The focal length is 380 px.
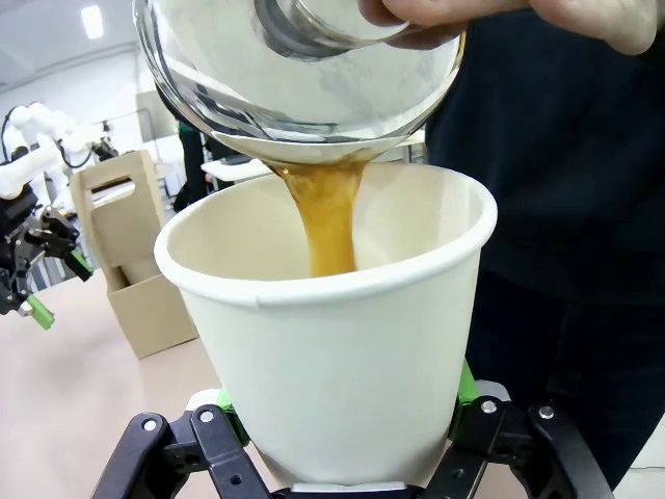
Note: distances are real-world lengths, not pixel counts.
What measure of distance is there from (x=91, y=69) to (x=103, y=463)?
6519 mm

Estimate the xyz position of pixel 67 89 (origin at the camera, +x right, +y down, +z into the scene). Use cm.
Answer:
(-418.6, -265.7, 451.4)

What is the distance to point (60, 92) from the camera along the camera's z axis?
14.633 feet

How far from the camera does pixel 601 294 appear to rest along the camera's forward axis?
0.757 feet

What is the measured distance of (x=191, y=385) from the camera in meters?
0.355

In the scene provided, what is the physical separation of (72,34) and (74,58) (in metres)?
0.944

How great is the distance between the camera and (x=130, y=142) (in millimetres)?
5366

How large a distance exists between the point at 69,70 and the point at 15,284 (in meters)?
6.387

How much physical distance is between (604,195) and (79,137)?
2.325m

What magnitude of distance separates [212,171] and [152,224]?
126.6 centimetres

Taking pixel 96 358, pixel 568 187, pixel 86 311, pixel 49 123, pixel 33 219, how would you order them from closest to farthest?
pixel 568 187 < pixel 33 219 < pixel 96 358 < pixel 86 311 < pixel 49 123

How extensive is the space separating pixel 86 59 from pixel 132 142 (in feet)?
5.499

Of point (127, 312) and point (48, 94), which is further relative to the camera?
point (48, 94)

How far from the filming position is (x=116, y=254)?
1.461 ft

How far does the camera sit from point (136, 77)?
5.104 m

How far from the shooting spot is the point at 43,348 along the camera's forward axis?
1.428 feet

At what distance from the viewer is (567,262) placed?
0.241 meters

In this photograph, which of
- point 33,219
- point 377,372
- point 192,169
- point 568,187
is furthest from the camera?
point 192,169

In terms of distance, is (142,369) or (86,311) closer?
(142,369)

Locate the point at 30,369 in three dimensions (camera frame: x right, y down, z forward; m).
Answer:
(-0.418, 0.154, 0.390)

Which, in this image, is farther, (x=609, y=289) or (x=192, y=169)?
(x=192, y=169)

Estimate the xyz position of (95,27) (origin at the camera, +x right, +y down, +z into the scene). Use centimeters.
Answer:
(-303.5, -295.2, 351.3)

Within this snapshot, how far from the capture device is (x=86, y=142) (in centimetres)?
176.9
